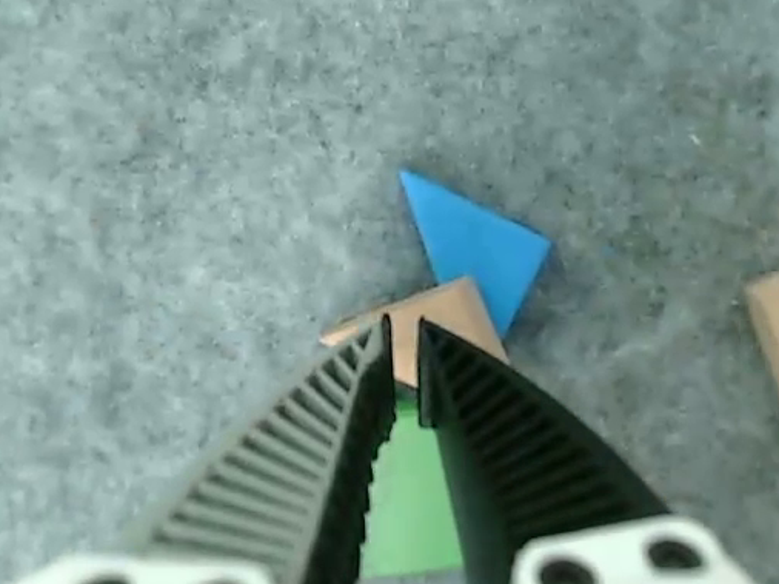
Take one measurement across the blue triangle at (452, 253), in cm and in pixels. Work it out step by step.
True span ≈ 1.7 cm
Opposite edges: (438, 282), (478, 205)
Span in the image = sqrt((478 - 438)^2 + (282 - 205)^2) = 87 px
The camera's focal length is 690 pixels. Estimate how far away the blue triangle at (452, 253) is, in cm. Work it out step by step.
Depth = focal length * true span / span in the image = 690 * 1.7 / 87 = 13.5 cm
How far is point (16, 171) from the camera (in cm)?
13.5
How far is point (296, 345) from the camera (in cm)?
14.0
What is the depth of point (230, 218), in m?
0.137
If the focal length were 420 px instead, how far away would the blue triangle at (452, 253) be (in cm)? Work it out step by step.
Depth = focal length * true span / span in the image = 420 * 1.7 / 87 = 8.2 cm
